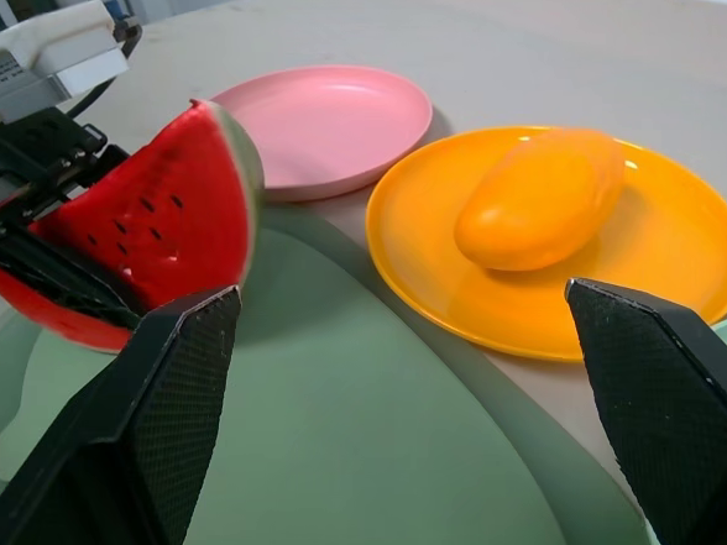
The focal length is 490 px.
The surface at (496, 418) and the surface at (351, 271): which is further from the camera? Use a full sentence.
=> Depth comparison of the surface at (496, 418) and the surface at (351, 271): the farther is the surface at (351, 271).
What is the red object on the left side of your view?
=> It is a slice of watermelon, probably a toy one.
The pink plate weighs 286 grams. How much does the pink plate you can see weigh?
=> The pink plate weighs 286 grams.
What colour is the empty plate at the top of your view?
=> Pink
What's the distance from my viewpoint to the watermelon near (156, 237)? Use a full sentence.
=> The watermelon near (156, 237) sits 8.1 inches from the camera.
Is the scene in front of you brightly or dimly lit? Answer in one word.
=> Brightly
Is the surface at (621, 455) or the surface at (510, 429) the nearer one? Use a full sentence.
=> In the depth comparison of the surface at (621, 455) and the surface at (510, 429), the closer one is the surface at (621, 455).
